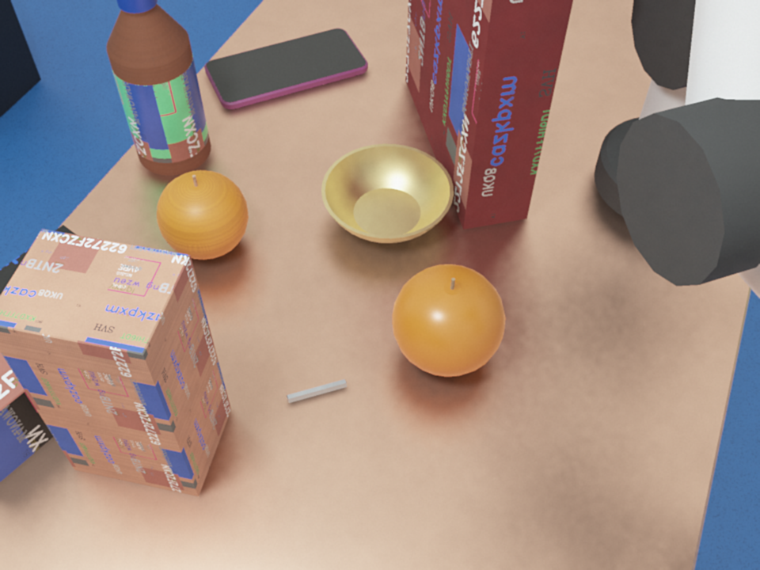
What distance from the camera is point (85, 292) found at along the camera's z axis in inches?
17.57

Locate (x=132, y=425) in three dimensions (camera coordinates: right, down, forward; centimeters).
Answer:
(-14.5, 8.2, 49.2)

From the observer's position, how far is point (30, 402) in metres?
0.545

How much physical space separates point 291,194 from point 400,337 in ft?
0.676

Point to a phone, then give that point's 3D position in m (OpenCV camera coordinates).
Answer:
(285, 68), at (-0.093, -0.212, 0.824)

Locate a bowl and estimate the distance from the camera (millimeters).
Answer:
(387, 192), 726 millimeters

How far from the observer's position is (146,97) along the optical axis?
675mm

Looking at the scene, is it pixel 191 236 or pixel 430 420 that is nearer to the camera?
pixel 430 420

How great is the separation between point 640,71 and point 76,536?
0.660 m

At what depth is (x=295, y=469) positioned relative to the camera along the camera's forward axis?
0.570 meters

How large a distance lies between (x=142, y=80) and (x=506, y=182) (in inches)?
11.75

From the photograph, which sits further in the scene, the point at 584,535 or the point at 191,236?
the point at 191,236

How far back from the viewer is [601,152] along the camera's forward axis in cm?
71.9

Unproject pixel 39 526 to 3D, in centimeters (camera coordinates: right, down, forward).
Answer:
(-22.1, 15.6, 54.4)

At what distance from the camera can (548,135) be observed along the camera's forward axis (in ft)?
2.554

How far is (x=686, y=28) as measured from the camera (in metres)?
0.572

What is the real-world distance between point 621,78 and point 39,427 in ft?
2.019

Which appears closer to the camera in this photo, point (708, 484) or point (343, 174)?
point (708, 484)

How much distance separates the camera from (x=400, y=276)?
2.211ft
